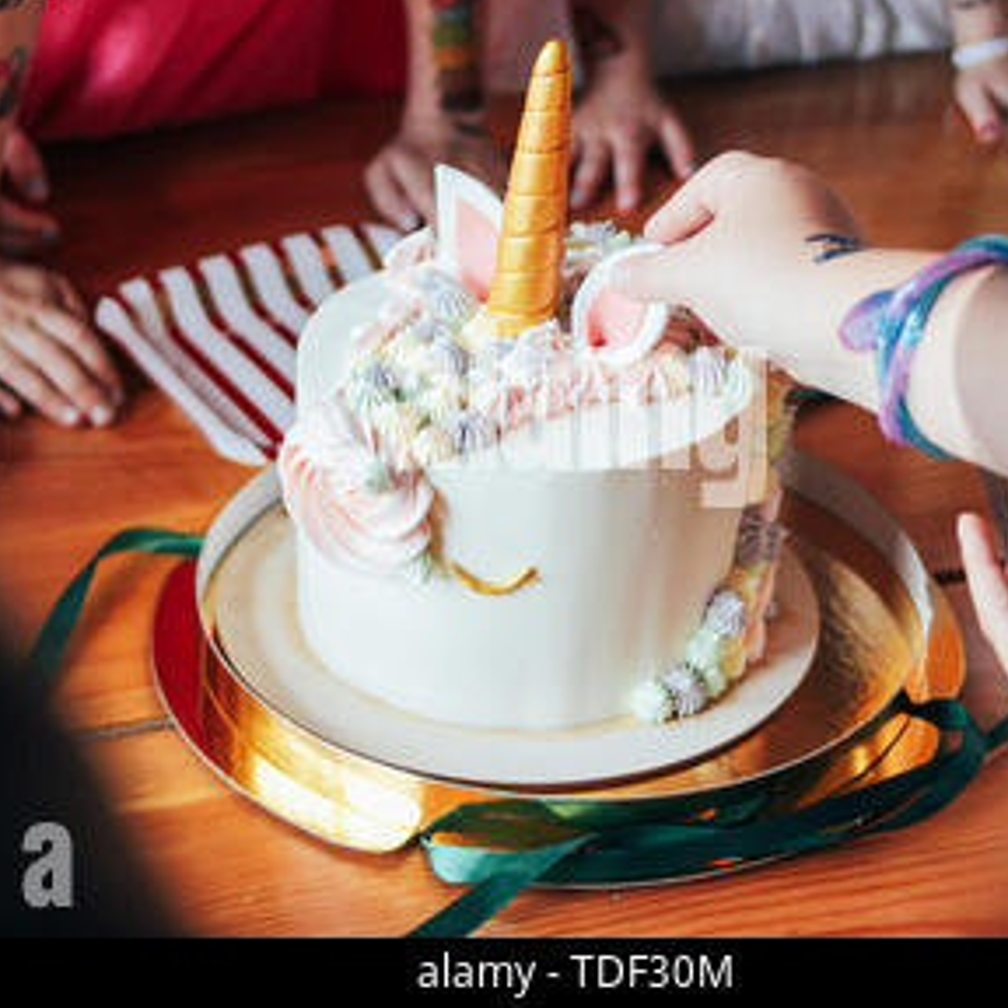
[request] The unicorn cake — depth?
[reply] In camera coordinates, the unicorn cake has a depth of 78.4 centimetres.
[request] When you look at this photo, can you tell me which of the two, the colorful bracelet at 911,323 or the white cake plate, is positioned farther away from the camera that took it?
[reply] Between the colorful bracelet at 911,323 and the white cake plate, the greater distance from the camera belongs to the white cake plate.
[request] What's the straight distance from the unicorn cake at 526,474 over to the white cake plate at 449,747?
[reply] The distance of the unicorn cake at 526,474 from the white cake plate at 449,747 is about 11.2 centimetres.
